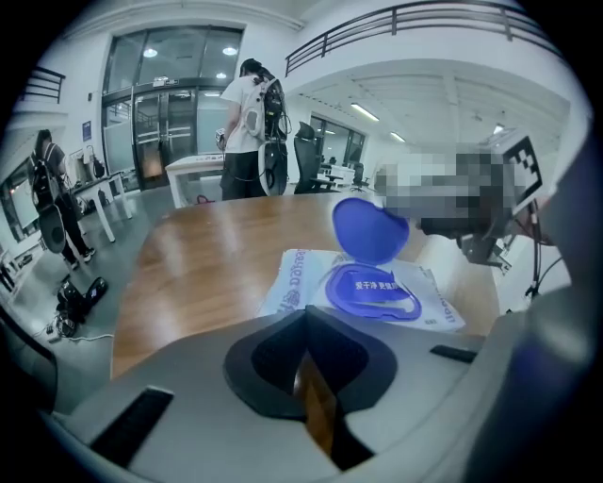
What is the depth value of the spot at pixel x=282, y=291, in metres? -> Close to 0.15 m.
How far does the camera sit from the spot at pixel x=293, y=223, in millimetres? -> Approximately 296 mm.
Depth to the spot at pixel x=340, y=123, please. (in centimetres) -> Estimated at 419 cm.
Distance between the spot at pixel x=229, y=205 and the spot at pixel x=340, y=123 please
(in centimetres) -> Close to 586 cm.
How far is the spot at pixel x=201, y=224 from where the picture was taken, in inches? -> Roughly 10 in from the viewpoint.
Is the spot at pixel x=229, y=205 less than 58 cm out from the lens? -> Yes.
